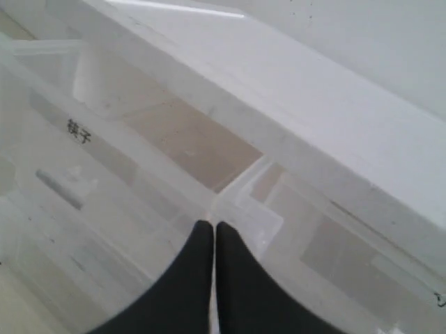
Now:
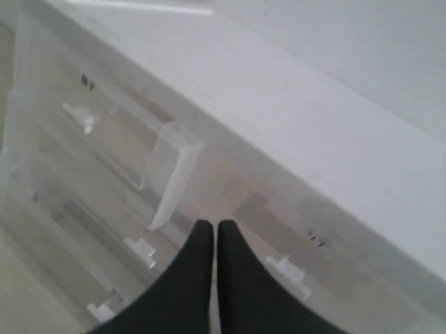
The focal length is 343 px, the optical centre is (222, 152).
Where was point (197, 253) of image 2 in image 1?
on the gripper
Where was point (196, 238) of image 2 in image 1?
on the gripper
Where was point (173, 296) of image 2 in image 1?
on the gripper
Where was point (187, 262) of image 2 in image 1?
on the gripper
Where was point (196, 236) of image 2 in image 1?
on the gripper
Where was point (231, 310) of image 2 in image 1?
on the gripper
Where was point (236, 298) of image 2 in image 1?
on the gripper
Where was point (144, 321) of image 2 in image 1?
on the gripper
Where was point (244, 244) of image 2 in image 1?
on the gripper
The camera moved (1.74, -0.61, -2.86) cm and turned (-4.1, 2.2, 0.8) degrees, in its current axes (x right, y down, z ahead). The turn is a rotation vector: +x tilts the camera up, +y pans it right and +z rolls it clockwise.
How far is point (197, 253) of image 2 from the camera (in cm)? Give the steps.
Same point in image 1: it moves with the camera, so can't triangulate
Depth ≈ 9.2 cm
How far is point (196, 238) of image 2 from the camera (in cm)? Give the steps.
Same point in image 1: it moves with the camera, so can't triangulate
Depth ≈ 9.9 cm
